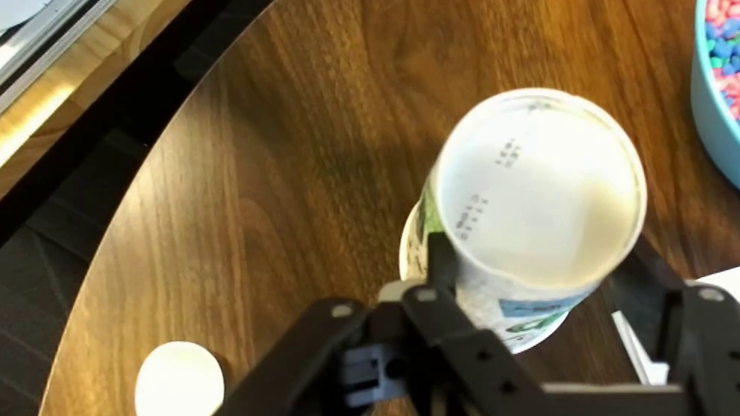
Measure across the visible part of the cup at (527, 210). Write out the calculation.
Physical span ~ 5.8 cm
Edge pixels: (441, 151), (612, 268)
Span in pixels = sqrt((612 - 441)**2 + (268 - 151)**2) = 207 px
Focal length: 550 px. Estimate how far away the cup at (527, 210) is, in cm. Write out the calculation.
Depth = focal length * physical span / span in pixels = 550 * 5.8 / 207 = 15.4 cm
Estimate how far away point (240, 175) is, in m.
0.272
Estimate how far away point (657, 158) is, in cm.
28.2
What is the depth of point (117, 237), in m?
0.261
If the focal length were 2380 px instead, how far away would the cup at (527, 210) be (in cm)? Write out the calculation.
Depth = focal length * physical span / span in pixels = 2380 * 5.8 / 207 = 66.7 cm
